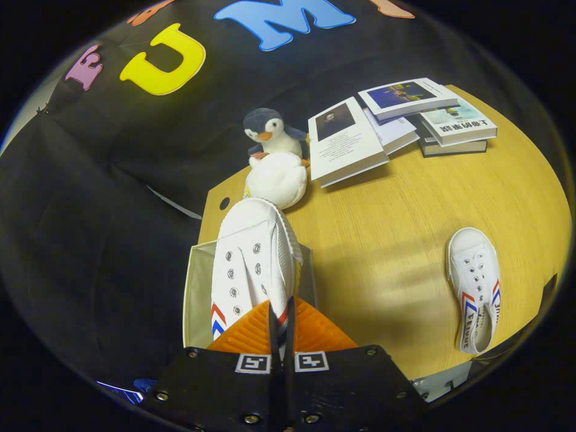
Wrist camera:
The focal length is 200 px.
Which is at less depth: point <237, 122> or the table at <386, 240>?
The table at <386, 240>
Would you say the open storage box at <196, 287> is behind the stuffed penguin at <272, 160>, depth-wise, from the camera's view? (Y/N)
N
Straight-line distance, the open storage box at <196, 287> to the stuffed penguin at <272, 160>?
36.3 cm
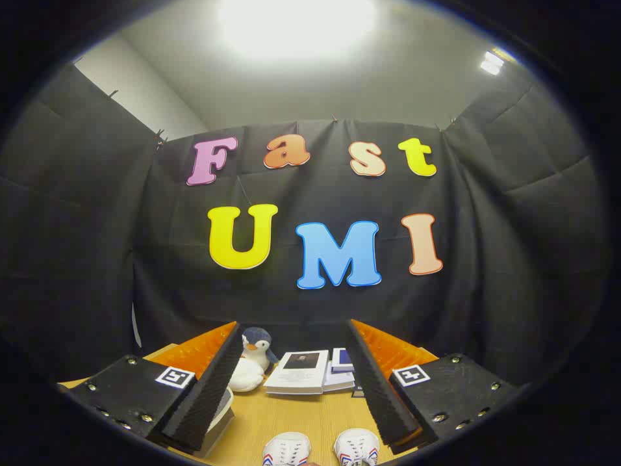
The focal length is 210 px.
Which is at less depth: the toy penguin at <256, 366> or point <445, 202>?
The toy penguin at <256, 366>
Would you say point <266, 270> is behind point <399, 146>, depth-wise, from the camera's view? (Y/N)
N
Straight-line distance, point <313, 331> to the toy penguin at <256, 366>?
33.3 cm
